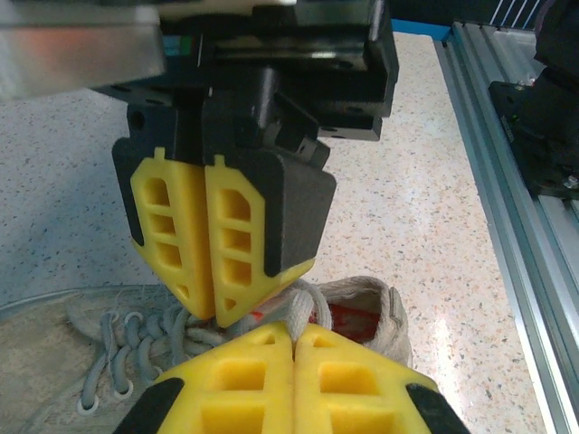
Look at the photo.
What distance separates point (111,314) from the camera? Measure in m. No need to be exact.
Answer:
0.18
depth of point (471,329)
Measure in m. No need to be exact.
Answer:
0.24
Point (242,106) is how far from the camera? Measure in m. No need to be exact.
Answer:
0.09
